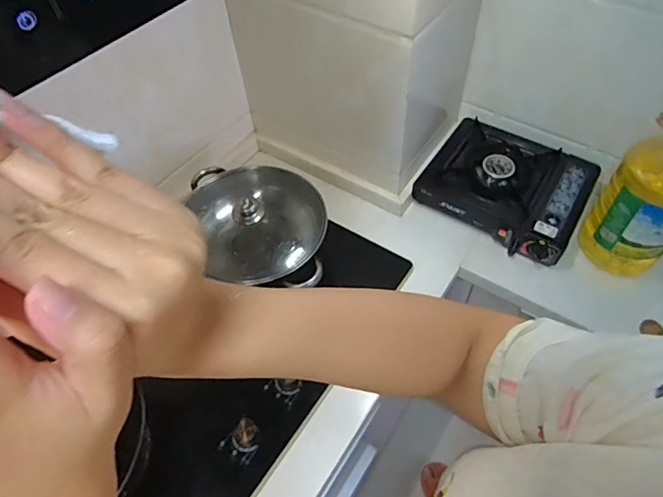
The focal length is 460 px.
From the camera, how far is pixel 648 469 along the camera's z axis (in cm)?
21.1

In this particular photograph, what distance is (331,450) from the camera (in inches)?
54.80

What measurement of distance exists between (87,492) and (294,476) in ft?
4.29

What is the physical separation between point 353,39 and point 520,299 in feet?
1.85

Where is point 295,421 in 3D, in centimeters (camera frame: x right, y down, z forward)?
(-5.6, 28.0, 75.0)

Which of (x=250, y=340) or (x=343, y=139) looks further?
(x=343, y=139)

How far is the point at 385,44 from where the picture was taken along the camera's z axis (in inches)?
29.95

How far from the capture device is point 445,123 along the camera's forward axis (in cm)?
107.9

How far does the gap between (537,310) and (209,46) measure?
819mm

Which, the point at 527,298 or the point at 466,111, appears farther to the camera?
the point at 466,111

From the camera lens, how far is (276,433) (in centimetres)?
74.2

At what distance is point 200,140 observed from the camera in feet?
3.37

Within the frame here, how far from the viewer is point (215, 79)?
987mm

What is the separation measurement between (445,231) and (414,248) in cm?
8.0

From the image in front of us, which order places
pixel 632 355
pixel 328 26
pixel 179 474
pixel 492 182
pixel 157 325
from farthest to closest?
pixel 492 182 > pixel 328 26 > pixel 179 474 > pixel 632 355 > pixel 157 325

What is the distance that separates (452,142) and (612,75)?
0.32 metres

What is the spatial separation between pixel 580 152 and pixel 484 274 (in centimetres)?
32.2

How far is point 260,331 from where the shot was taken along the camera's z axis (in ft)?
0.93

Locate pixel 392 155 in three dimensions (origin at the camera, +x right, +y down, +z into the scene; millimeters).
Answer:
(123, -185, 918)

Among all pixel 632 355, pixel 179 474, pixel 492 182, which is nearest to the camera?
pixel 632 355

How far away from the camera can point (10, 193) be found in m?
0.17

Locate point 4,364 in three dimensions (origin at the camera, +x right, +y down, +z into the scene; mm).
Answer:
(-99, 36, 148)

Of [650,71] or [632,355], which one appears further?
[650,71]
